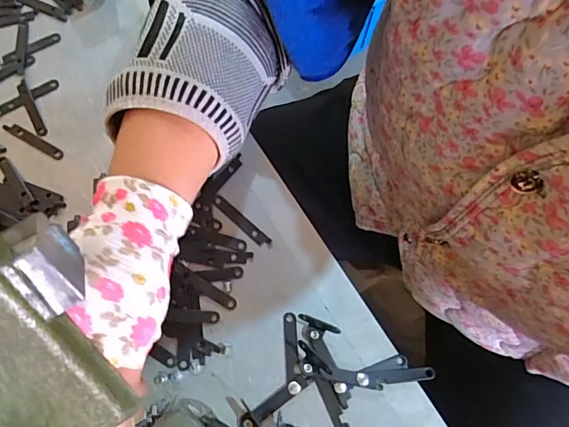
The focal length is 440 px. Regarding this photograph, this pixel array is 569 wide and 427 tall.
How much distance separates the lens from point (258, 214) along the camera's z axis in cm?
32.8

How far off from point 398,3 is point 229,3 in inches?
4.27

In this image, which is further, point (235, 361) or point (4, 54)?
point (4, 54)

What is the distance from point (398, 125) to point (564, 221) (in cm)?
12.0

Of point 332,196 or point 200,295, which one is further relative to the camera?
point 332,196

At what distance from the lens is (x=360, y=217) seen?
462mm

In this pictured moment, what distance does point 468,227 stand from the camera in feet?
0.944

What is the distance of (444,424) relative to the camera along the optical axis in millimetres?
286

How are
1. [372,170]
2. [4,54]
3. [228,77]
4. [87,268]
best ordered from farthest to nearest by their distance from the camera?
1. [372,170]
2. [4,54]
3. [228,77]
4. [87,268]

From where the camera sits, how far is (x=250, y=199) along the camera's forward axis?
330mm

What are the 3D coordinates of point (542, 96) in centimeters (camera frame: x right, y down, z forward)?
(12.6, -5.7, 21.8)

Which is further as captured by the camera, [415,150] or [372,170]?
[372,170]

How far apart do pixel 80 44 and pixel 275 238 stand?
0.766 ft

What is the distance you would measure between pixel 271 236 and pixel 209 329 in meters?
0.079

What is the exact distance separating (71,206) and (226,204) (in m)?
0.116

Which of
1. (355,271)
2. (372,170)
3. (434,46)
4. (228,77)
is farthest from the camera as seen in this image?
(355,271)

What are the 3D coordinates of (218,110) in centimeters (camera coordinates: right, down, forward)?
(-4.0, -6.2, 26.7)

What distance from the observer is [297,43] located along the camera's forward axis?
0.297 metres

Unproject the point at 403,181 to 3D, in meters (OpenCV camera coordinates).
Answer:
(0.092, -0.025, 0.340)

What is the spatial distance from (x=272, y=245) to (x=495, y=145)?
157 mm

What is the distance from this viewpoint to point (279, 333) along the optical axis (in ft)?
0.987

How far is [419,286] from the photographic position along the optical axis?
43.5cm

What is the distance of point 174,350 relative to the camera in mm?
297
